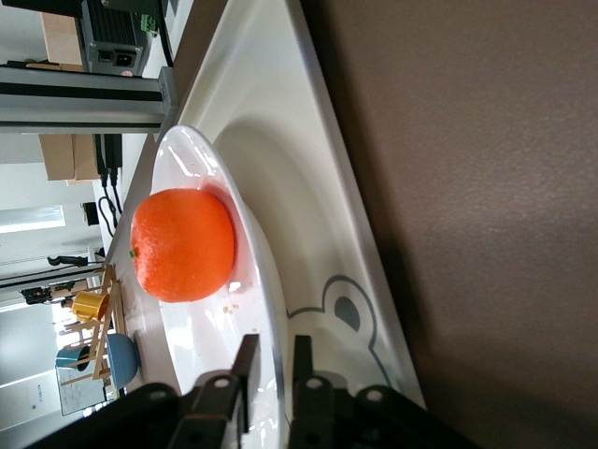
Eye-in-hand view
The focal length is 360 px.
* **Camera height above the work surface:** 10.3 centimeters
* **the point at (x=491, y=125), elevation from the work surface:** 0.0 centimeters
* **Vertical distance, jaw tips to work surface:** 3.1 centimeters
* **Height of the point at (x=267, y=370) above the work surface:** 1.7 centimeters
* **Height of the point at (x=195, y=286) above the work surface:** 4.5 centimeters
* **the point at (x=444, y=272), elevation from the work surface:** 0.0 centimeters
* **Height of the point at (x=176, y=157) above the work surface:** 3.8 centimeters
